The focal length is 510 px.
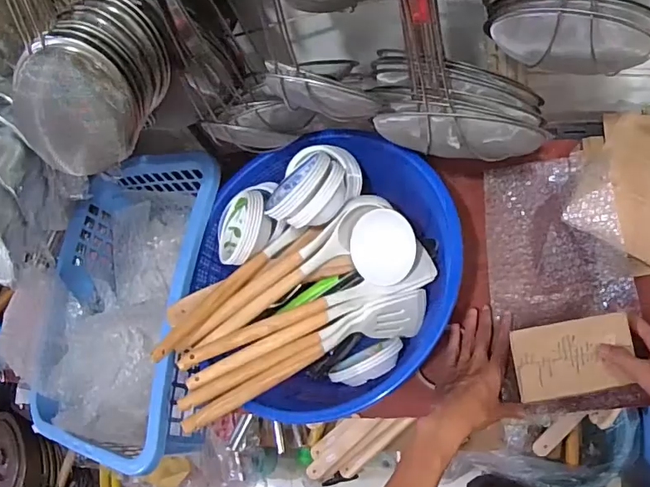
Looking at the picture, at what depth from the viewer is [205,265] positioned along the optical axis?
0.660m

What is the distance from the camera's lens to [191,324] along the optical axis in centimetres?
56.4

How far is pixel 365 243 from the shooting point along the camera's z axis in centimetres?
61.0

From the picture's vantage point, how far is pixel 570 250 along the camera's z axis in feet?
1.935

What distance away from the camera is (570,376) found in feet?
1.569

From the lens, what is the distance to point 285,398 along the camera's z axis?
0.564m

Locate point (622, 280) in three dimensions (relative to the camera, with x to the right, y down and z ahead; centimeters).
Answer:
(35.8, 4.4, 54.3)

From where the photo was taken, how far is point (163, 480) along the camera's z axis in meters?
1.021

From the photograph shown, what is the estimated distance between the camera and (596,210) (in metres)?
0.546

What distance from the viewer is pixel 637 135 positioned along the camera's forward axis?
594 millimetres
